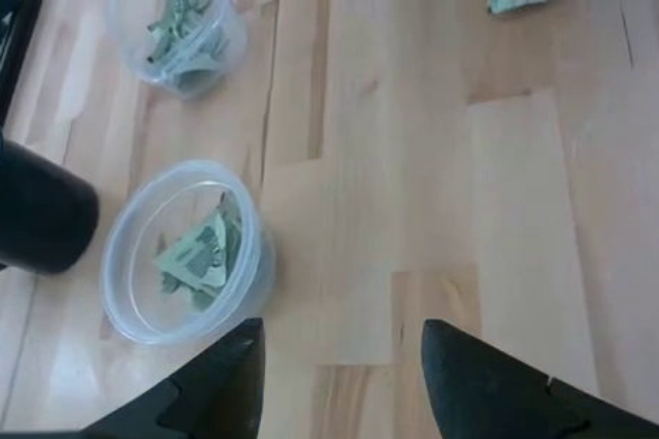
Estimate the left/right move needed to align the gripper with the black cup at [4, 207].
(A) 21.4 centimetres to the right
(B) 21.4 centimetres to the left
(B) 21.4 centimetres to the left
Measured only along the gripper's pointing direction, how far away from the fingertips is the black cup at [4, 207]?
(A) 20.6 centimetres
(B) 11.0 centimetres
(A) 20.6 centimetres
